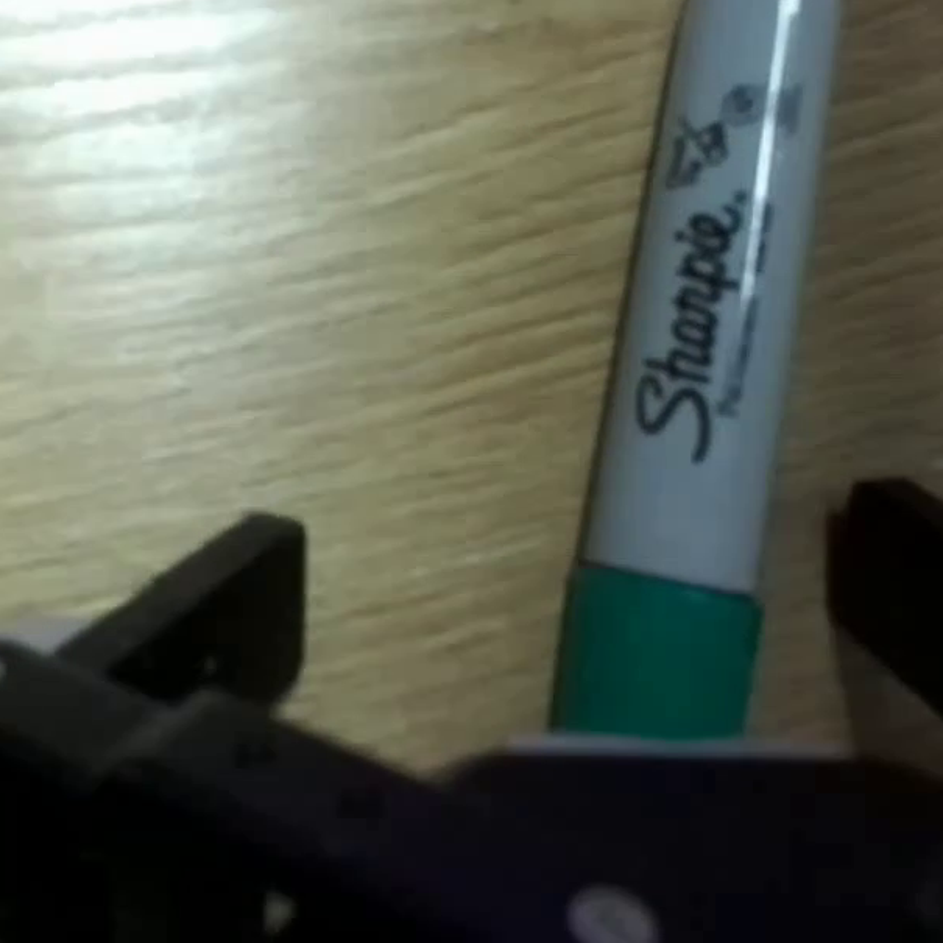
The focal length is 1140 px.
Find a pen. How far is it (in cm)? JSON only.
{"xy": [661, 613], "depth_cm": 13.3}
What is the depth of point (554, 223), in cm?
15.1
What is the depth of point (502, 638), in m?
0.15
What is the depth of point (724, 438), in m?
0.14
